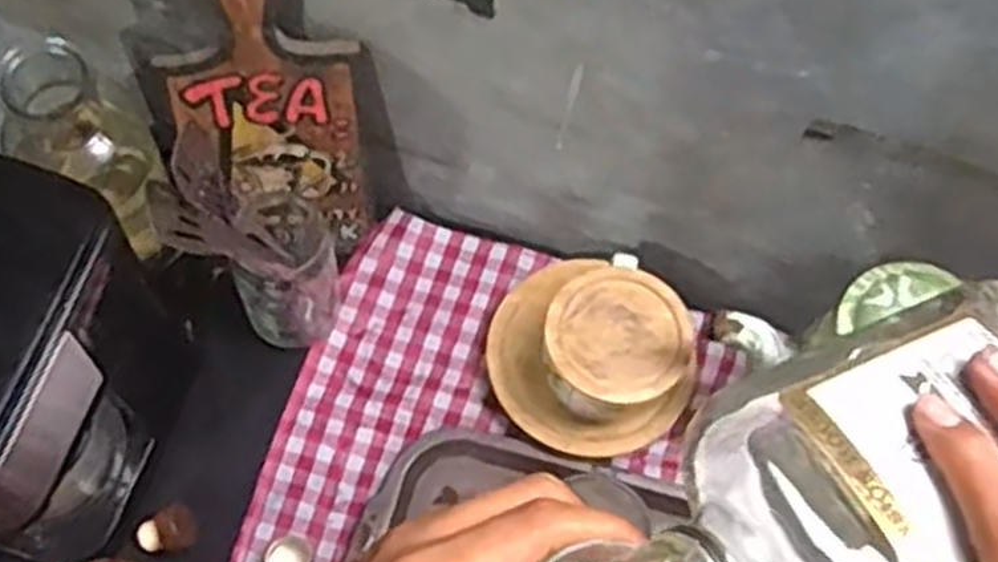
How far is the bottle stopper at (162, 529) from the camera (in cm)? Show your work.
Opposite edges: (134, 531), (197, 531)
Actual size ≈ 4.6 cm
Apparent size = 197 - 134 = 63 px
Focal length ≈ 1050 px
Depth = focal length * actual size / apparent size = 1050 * 4.6 / 63 = 76.7 cm
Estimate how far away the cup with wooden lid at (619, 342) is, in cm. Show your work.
Opposite edges: (611, 263), (611, 419)
Actual size ≈ 11.2 cm
Apparent size = 419 - 263 = 156 px
Depth = focal length * actual size / apparent size = 1050 * 11.2 / 156 = 75.4 cm
